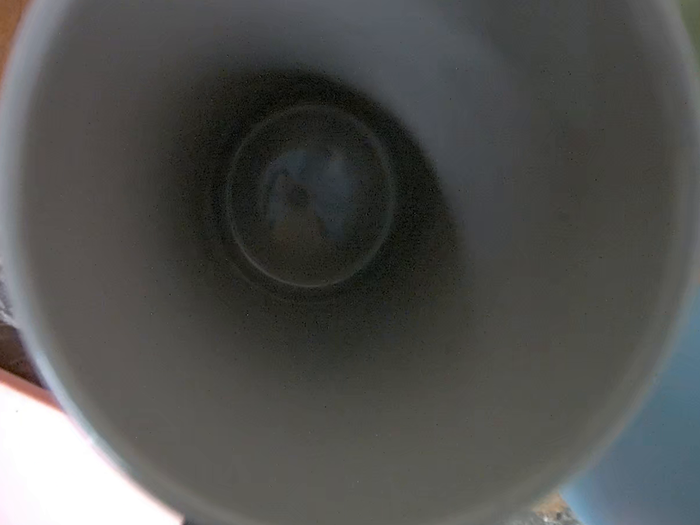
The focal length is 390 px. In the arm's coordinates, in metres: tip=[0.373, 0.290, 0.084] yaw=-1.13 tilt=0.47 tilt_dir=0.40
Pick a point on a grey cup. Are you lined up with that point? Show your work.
Grey cup: pixel (355, 417)
Going straight down, the gripper lands at: (298, 345)
Gap right in the image ≈ 0.008 m
Gap up in the image ≈ 0.019 m (measured parallel to the ground, though from here the point appears below the landing spot)
Image right, in the arm's axes = (cos(yaw), sin(yaw)) = (cos(-1.13), sin(-1.13)) = (0.427, -0.904)
Image up, in the arm's axes = (-sin(yaw), cos(yaw)) = (0.904, 0.427)
Move = gap right × image right + gap up × image up = 0.008 × (0.427, -0.904) + 0.019 × (0.904, 0.427) = (0.021, 0.001) m
Goal = tip + move = (0.373, 0.290) + (0.021, 0.001) = (0.394, 0.291) m
Distance to move = √(0.021² + 0.001²) = 0.021 m
Lined up (within 0.02 m)? 0.021 ≥ 0.02, so no
